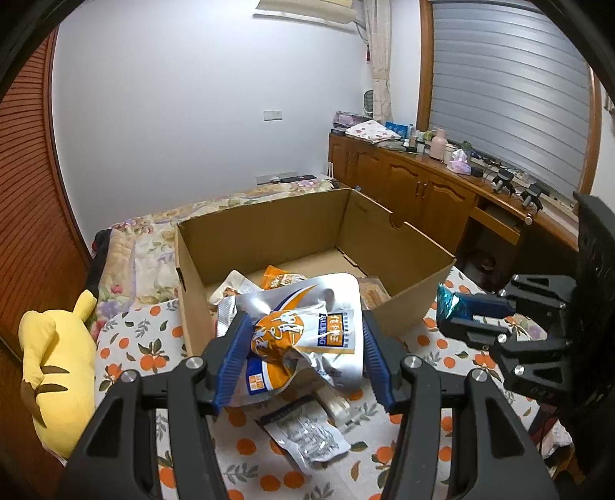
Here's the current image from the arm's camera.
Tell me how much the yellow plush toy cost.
I can't tell what the plush toy cost from a photo.
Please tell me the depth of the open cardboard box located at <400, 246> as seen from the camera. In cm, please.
34cm
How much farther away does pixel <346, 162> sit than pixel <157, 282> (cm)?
133cm
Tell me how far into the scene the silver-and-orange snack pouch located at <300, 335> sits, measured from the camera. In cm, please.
11cm
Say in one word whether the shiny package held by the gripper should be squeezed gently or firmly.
Gently
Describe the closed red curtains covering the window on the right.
The window on the right is covered by grey horizontal blinds, not red curtains.
